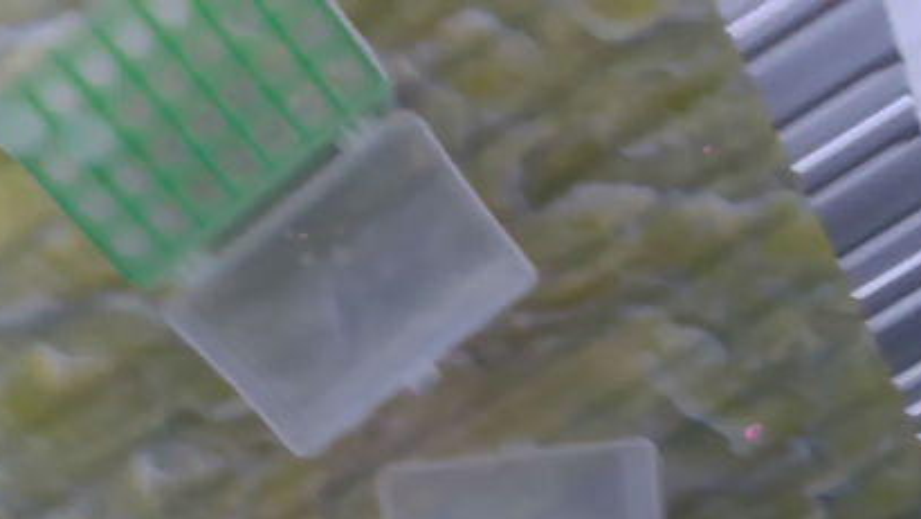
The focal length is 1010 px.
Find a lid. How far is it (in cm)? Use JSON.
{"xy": [378, 268], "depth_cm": 52.6}
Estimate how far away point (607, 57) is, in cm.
50.5
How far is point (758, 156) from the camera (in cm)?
52.6
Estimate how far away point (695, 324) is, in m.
0.550
